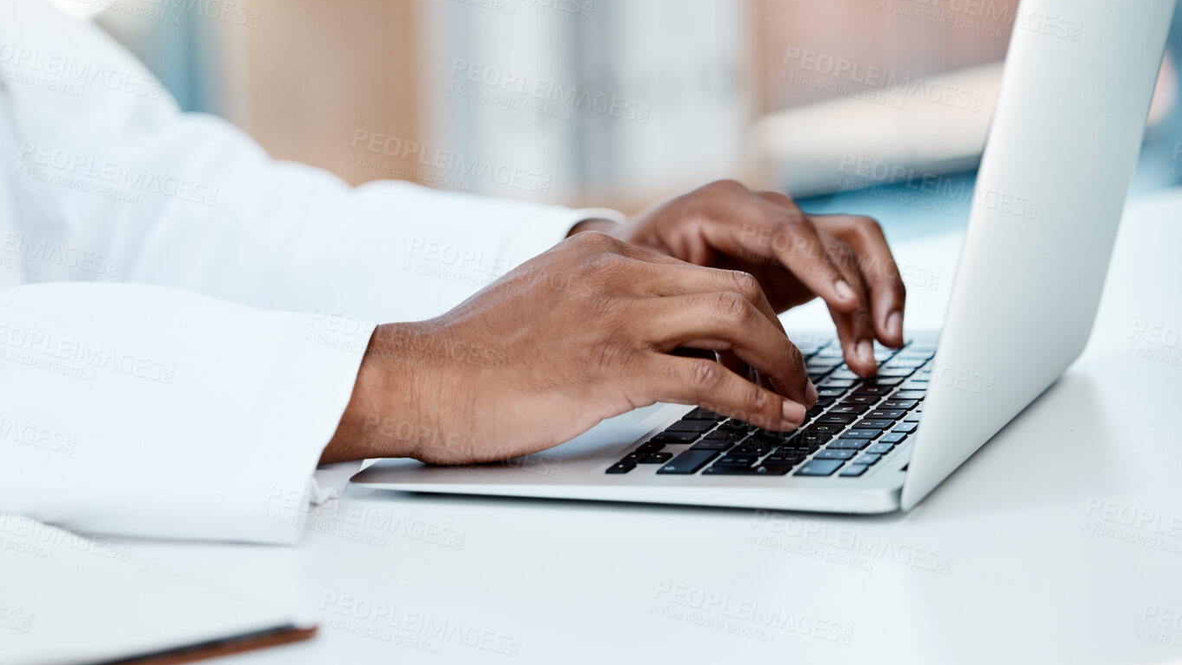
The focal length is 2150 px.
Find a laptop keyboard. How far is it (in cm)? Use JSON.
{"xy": [818, 438], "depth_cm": 84.2}
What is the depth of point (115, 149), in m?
1.21
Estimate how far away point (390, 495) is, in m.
0.83
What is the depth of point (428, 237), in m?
1.07
